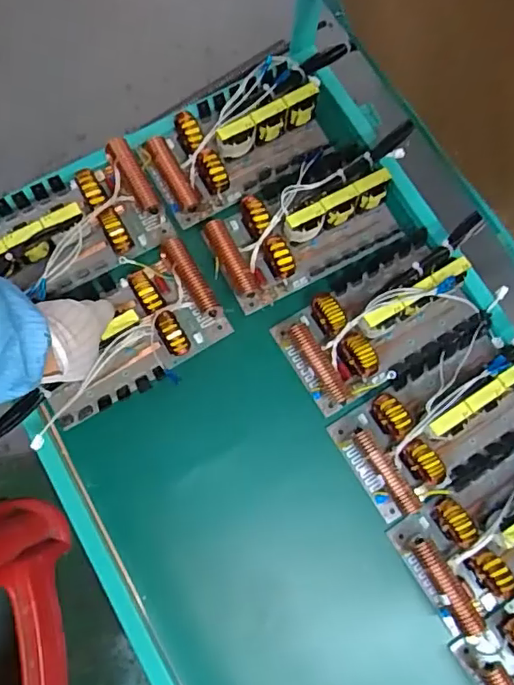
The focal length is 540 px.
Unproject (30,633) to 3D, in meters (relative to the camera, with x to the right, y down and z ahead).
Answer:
(-0.269, 0.346, 0.638)

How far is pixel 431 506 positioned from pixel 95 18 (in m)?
1.152

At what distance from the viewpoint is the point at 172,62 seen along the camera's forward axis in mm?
1184

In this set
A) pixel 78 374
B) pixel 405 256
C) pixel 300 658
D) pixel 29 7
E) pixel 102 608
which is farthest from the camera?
pixel 29 7

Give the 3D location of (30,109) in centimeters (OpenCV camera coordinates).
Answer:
(-52.7, -54.1, 125.1)

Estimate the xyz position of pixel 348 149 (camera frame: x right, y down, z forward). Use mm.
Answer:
(119, -250, 696)

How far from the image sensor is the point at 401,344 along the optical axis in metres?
0.644

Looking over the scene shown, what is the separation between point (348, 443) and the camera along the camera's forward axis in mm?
615

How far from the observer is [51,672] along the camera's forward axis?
646 mm

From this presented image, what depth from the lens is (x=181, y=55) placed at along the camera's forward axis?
3.862 feet

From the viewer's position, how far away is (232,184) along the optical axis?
68.1cm

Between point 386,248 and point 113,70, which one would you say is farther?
point 113,70

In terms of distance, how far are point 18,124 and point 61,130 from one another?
9.7 cm

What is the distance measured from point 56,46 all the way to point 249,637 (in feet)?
3.962

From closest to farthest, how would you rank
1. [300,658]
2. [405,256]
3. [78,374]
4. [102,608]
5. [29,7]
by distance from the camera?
1. [78,374]
2. [300,658]
3. [405,256]
4. [102,608]
5. [29,7]

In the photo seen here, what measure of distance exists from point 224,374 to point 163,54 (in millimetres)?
863

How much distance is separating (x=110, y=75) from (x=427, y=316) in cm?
96.1

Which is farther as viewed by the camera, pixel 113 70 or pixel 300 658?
pixel 113 70

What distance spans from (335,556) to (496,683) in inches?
7.55

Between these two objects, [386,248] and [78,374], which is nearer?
[78,374]

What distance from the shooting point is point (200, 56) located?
46.21 inches

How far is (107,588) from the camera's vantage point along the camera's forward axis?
1.916 ft

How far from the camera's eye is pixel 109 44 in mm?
1170
